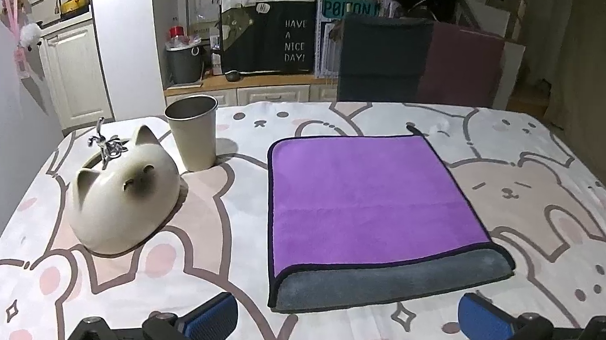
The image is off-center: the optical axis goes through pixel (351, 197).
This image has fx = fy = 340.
Question: What are the coordinates, in inches, of the grey underside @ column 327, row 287 in a camera-centered frame with axes x right, y down, z forward?
Answer: -0.8, 2.9, 13.7

